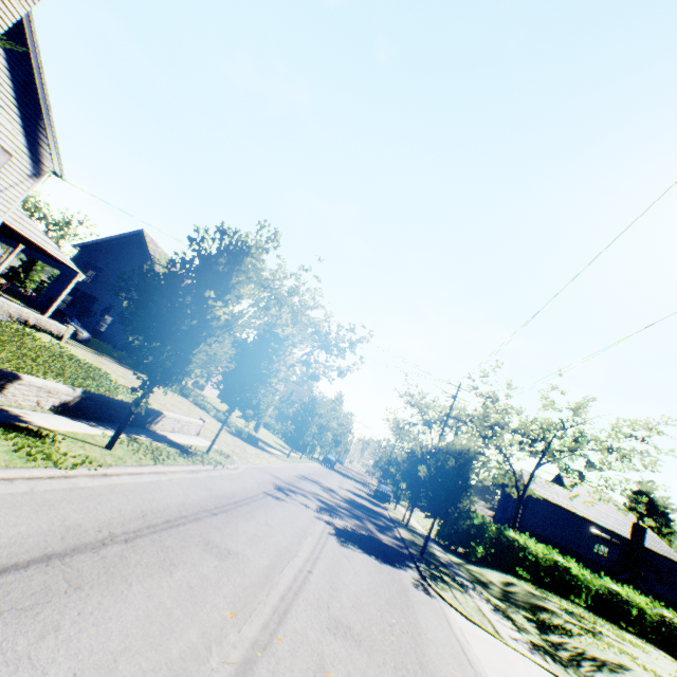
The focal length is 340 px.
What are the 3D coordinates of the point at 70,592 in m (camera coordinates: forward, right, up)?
(3.84, -3.04, -2.88)

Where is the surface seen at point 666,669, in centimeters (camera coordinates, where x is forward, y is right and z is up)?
(1530, 1485, -1495)

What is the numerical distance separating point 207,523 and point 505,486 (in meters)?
41.1

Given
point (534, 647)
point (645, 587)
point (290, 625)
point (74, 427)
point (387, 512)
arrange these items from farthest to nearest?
point (645, 587) > point (387, 512) > point (534, 647) > point (74, 427) > point (290, 625)

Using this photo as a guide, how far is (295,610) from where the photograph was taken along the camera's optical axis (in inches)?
232

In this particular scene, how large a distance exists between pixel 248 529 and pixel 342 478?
3487 centimetres

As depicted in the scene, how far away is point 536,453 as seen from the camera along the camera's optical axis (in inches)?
1087

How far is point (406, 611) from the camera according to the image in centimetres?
846

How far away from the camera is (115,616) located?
12.6ft

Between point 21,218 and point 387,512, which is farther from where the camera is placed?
point 387,512

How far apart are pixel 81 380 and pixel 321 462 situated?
125 ft

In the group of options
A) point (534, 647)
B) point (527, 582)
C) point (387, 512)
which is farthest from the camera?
point (387, 512)

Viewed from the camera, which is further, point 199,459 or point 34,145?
point 34,145

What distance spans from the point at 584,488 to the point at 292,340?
42.4m

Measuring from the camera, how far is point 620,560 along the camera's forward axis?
33250 millimetres

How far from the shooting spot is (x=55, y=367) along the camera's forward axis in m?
15.2

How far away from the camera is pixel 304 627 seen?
18.0 feet

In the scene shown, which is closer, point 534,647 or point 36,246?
point 534,647

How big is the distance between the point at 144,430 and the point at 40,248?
526 inches

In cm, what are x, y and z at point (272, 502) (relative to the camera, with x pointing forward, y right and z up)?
(1245, -243, -605)

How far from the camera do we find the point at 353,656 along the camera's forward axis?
541 cm

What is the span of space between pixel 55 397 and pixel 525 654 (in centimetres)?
1517

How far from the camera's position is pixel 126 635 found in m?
3.65
